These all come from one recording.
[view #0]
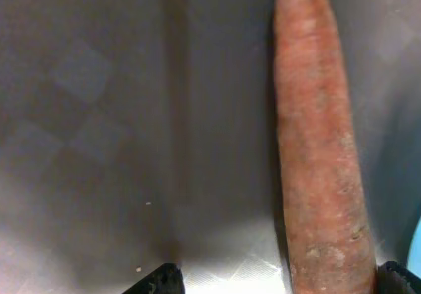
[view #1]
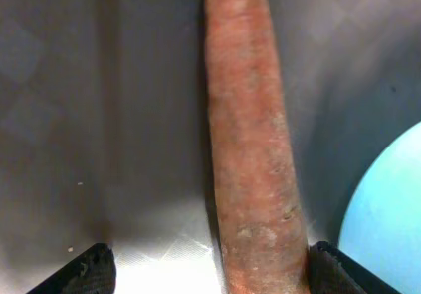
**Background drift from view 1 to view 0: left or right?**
right

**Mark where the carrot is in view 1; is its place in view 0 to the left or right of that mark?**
right

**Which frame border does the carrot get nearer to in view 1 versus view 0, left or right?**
left

